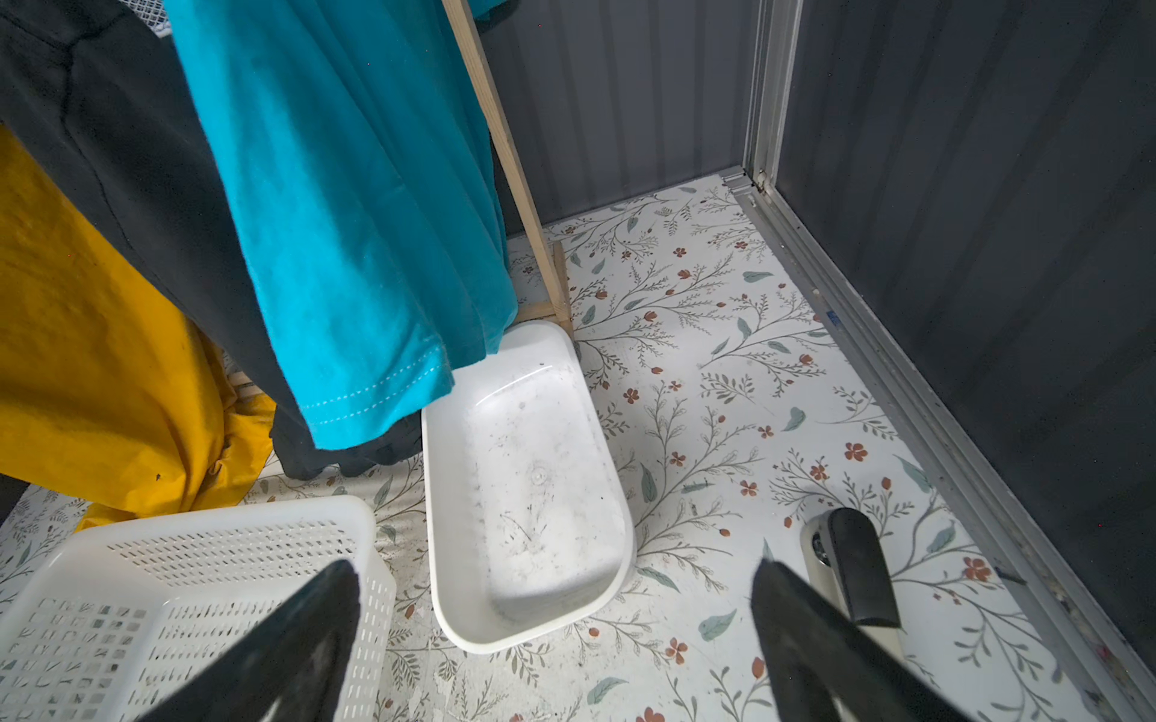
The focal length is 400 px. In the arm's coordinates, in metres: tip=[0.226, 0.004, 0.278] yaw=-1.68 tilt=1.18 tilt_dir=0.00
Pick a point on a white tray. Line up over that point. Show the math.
White tray: pixel (440, 512)
Spot straight below the gripper: (652, 677)
Gap right in the picture ≈ -0.165 m
Gap up in the picture ≈ 0.106 m
Picture right, in the arm's axes = (cos(yaw), sin(yaw)) = (cos(-1.68), sin(-1.68)) = (-0.109, -0.994)
Picture up, in the arm's axes = (-sin(yaw), cos(yaw)) = (0.994, -0.109)
Move = gap right × picture right + gap up × picture up = -0.165 × (-0.109, -0.994) + 0.106 × (0.994, -0.109) = (0.123, 0.152) m
Goal = tip + move = (0.226, 0.004) + (0.123, 0.152) = (0.349, 0.156) m
Length of the move = √(0.123² + 0.152²) = 0.196 m
Lined up already (within 0.02 m)? 0.196 ≥ 0.02, so no
